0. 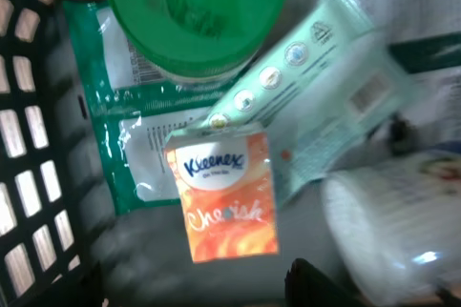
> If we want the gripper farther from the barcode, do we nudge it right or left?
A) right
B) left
B) left
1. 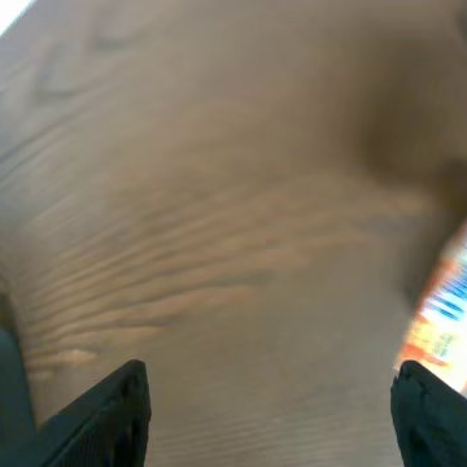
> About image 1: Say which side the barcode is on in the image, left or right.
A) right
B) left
A) right
